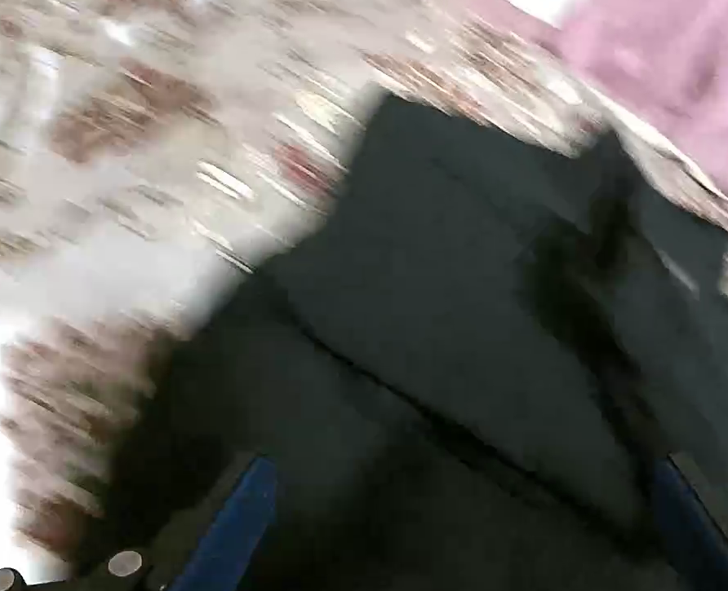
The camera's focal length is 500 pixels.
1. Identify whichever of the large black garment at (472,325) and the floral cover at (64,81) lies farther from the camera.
The floral cover.
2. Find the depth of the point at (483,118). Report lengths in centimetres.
46.6 cm.
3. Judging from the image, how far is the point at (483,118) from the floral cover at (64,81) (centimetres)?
40.9 cm.
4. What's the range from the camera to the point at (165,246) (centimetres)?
21.5 cm.
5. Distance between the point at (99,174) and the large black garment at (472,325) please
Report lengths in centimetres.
23.0 cm.
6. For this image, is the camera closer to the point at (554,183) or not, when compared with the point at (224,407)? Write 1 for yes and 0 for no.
0
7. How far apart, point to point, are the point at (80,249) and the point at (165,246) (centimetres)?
4.3 cm.
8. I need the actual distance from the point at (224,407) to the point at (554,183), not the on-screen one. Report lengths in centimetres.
30.1 cm.
